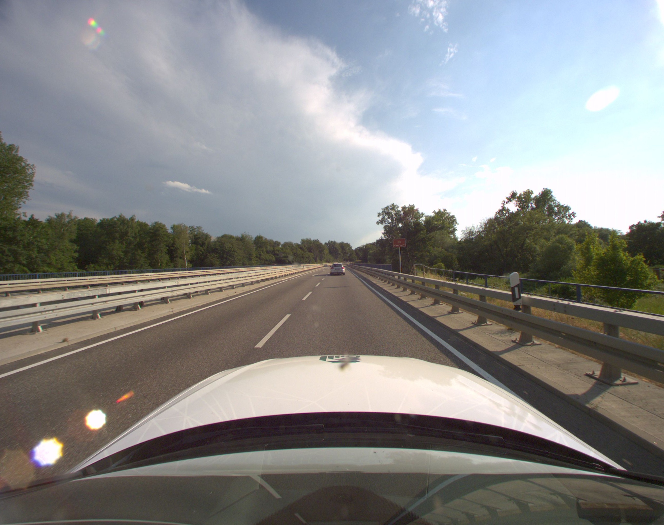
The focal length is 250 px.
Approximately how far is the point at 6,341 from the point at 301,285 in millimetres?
12439

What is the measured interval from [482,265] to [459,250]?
10.0 meters

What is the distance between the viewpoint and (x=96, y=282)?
17.0 metres

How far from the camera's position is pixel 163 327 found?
19.4ft

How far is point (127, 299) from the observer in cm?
768

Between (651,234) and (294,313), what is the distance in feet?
313

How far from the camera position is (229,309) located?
819 centimetres

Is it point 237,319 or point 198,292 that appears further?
point 198,292

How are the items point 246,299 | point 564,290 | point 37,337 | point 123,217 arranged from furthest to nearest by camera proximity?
point 123,217 > point 564,290 > point 246,299 > point 37,337

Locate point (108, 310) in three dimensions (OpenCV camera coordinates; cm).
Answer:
(-747, 159, 815)

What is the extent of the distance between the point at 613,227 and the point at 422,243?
5209cm

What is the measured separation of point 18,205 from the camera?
3711cm

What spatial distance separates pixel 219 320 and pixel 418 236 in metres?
60.2

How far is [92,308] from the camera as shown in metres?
6.60

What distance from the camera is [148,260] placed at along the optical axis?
77.9 m

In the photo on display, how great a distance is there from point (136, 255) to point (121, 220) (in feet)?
49.8

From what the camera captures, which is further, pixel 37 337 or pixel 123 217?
pixel 123 217

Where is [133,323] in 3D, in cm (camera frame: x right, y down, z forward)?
(-521, 159, 635)

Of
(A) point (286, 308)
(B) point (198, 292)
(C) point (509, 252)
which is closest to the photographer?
(A) point (286, 308)

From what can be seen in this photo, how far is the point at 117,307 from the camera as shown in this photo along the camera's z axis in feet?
28.4

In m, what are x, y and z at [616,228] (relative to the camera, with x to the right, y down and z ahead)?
(12.08, -1.38, 10.72)

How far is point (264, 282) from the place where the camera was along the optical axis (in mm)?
18881
